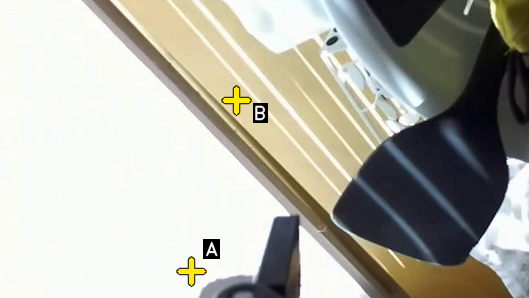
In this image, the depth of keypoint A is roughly 667 millimetres.
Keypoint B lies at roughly 620 millimetres from the camera.
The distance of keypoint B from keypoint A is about 193 millimetres.
